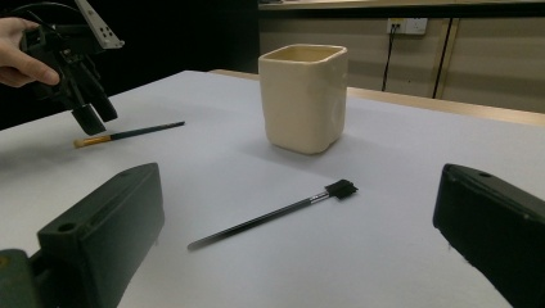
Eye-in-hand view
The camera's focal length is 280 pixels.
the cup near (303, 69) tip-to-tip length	13.8cm
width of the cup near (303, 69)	9.6cm
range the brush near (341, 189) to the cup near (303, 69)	12.3cm
